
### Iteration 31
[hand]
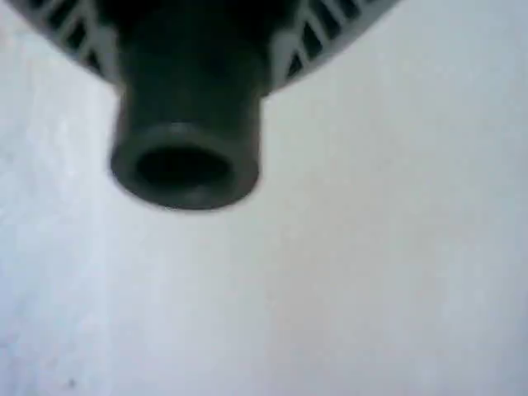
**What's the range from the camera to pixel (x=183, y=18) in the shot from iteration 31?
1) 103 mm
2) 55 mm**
2

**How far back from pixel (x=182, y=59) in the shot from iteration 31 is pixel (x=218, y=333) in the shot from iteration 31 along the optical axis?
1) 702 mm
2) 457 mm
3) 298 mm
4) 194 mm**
4


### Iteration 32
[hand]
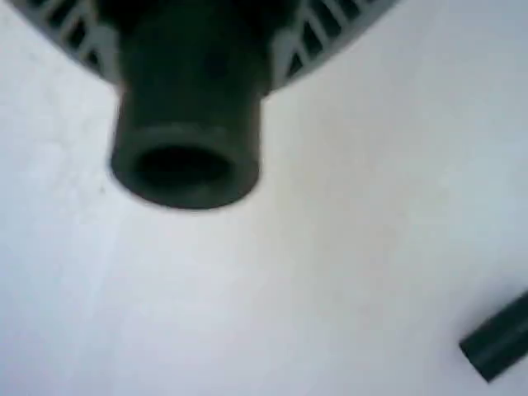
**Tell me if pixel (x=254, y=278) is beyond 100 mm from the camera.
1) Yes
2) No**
1


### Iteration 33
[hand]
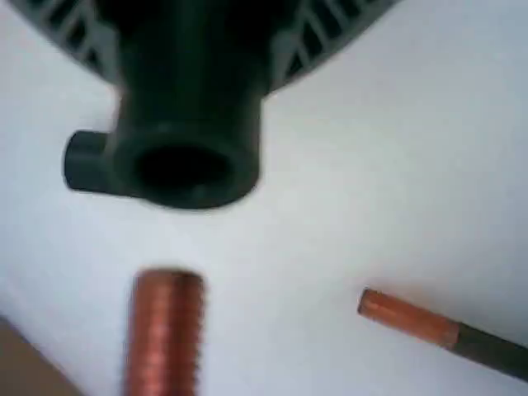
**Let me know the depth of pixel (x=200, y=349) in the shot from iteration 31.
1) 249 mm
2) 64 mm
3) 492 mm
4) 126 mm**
1


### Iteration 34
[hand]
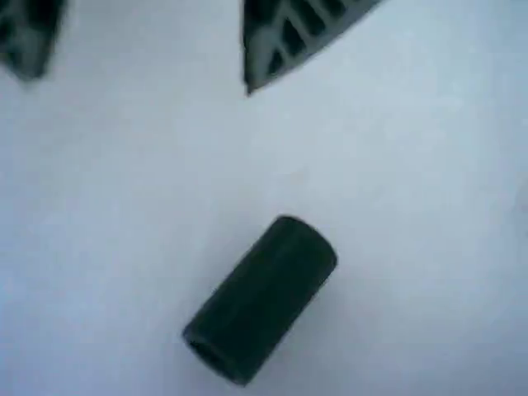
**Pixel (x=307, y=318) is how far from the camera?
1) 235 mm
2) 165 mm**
1

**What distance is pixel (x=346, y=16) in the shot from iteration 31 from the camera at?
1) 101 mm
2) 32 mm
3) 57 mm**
3

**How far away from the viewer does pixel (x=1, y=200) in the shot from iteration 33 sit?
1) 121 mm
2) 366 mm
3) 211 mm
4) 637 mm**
3

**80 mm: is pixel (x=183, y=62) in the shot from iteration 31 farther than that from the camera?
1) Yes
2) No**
2

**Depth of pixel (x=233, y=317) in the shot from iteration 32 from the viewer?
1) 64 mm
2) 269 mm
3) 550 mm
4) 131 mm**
2

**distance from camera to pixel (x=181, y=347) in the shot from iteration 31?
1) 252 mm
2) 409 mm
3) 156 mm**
1

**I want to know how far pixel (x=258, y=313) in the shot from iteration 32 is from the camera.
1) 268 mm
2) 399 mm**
1

